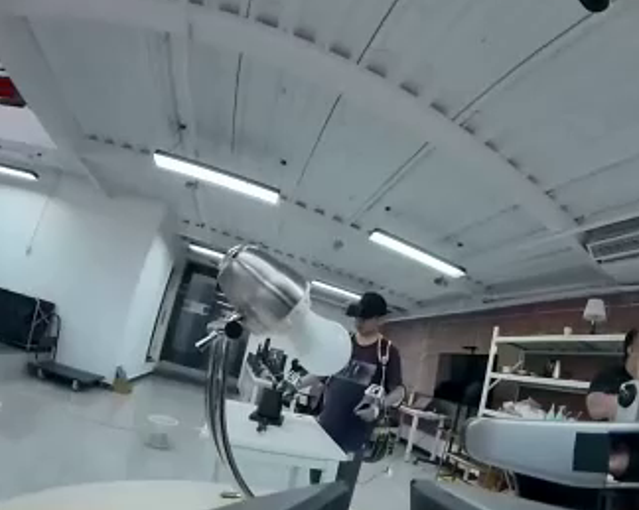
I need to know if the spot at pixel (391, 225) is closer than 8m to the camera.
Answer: yes
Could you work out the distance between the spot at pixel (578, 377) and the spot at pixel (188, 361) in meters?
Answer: around 6.1m
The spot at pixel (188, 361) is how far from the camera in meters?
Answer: around 5.2m
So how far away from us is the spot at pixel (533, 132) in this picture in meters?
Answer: around 1.8m
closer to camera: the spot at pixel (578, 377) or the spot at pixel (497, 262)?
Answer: the spot at pixel (578, 377)
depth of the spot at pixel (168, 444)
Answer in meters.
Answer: around 2.4m
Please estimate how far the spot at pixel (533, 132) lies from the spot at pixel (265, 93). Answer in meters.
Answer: around 2.0m
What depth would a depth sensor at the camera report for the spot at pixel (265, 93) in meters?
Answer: around 2.3m
